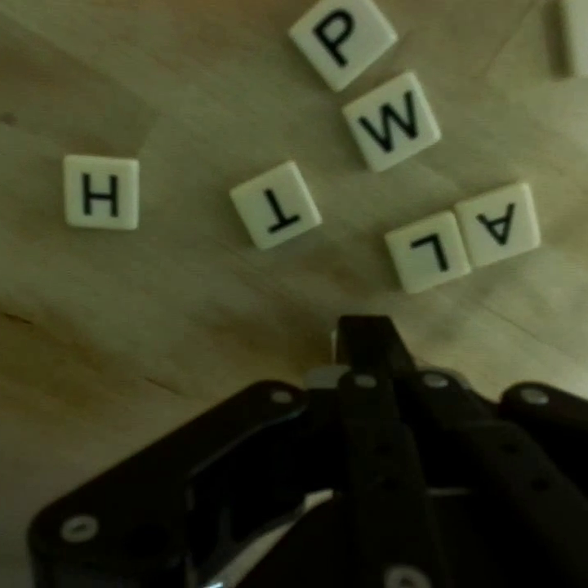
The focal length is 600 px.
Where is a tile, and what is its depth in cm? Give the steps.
Location: (392, 121)
Opposite edges: (356, 140), (428, 104)
Size in pixels = sqrt((428 - 356)**2 + (140 - 104)**2) = 80 px
True size ~ 1.9 cm
Depth = focal length * true size / size in pixels = 600 * 1.9 / 80 = 14.2 cm
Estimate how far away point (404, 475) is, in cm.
9.0
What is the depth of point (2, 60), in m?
0.148
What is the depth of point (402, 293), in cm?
17.0
